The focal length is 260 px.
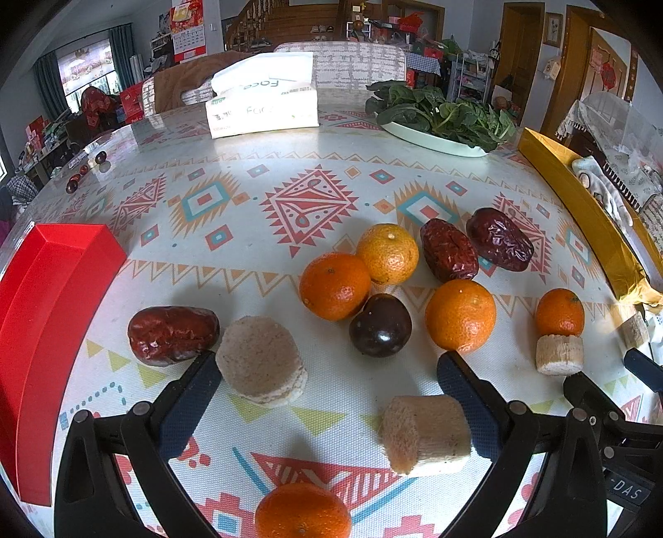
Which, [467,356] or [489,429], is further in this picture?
[467,356]

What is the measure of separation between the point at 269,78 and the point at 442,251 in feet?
0.970

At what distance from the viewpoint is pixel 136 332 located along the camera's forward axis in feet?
0.292

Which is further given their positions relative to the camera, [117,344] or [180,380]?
[117,344]

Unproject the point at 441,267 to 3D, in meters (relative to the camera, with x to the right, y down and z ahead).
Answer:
(0.059, -0.006, 0.127)

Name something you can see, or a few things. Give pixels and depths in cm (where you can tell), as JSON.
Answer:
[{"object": "red box", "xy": [45, 315]}, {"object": "dark plum", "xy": [380, 325], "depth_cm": 10.2}]

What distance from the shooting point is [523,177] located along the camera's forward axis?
23.6 cm

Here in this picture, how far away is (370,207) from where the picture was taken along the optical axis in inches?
7.09

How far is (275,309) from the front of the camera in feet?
0.429

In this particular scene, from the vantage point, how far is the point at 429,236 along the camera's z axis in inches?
5.33

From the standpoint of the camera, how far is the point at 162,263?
0.150m

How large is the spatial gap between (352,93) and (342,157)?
306mm

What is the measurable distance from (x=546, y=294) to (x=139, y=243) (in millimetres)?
292

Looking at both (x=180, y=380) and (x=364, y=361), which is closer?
(x=180, y=380)

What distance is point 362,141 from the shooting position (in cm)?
25.2

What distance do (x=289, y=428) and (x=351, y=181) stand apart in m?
0.183

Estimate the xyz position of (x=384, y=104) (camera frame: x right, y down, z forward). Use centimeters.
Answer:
(7.2, -23.1, 27.5)

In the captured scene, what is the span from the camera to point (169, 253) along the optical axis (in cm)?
15.5
